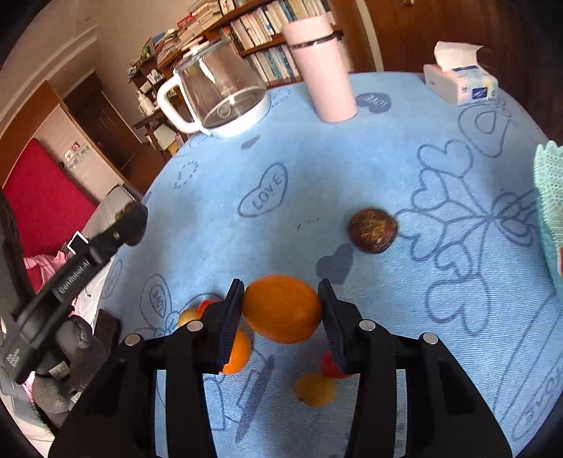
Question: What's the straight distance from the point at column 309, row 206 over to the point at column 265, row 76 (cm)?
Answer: 124.7

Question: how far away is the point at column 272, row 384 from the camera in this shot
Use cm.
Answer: 13.7

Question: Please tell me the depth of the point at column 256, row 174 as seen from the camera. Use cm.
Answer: 27.7

